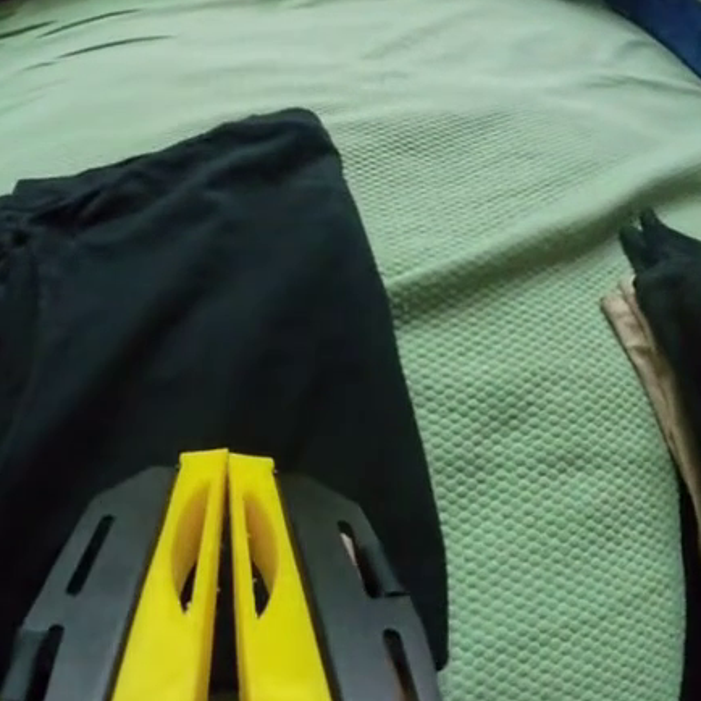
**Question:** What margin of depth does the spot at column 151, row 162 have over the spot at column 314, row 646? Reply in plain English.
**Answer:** I'd say 262 millimeters.

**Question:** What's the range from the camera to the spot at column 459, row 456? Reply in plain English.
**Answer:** Looks like 244 millimeters.

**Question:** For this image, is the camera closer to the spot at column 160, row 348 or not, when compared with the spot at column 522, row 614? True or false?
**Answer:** False.

